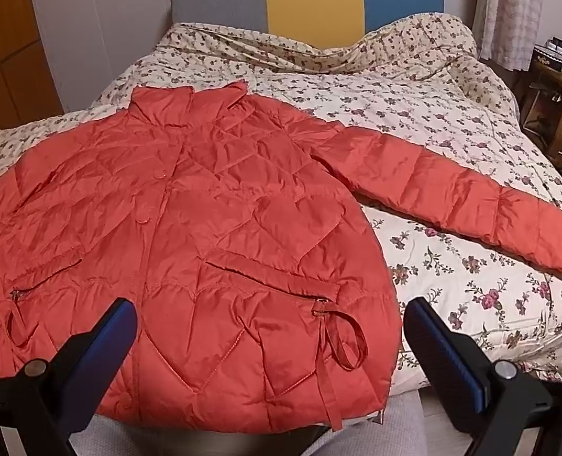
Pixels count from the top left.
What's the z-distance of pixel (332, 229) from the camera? Estimated at 0.348 metres.
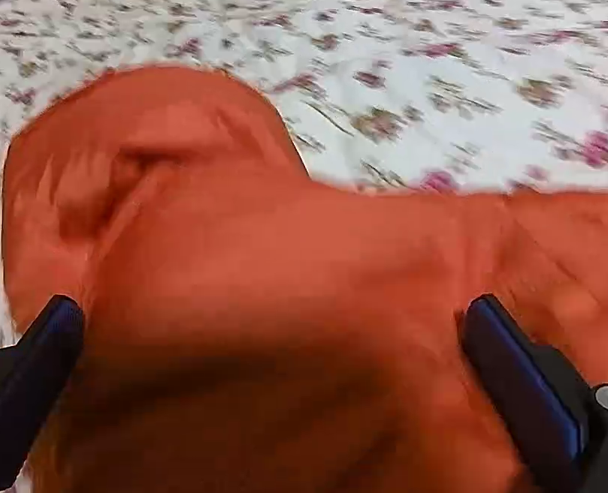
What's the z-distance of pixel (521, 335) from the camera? Estimated at 0.092 metres.
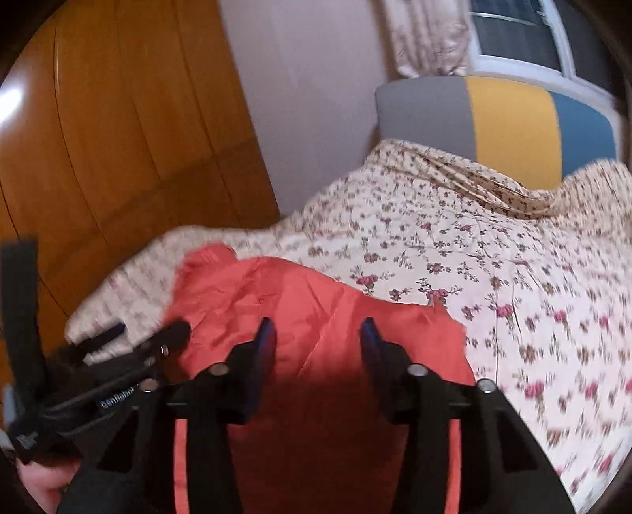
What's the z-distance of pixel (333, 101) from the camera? Estimated at 1.112 metres.
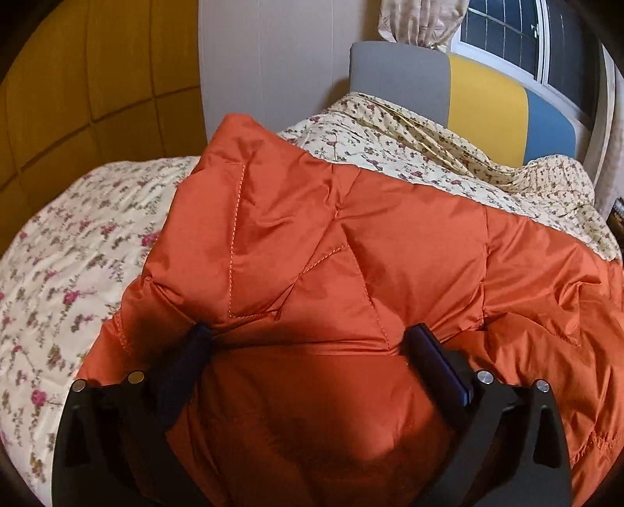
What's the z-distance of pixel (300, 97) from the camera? Estimated at 1.053 metres.
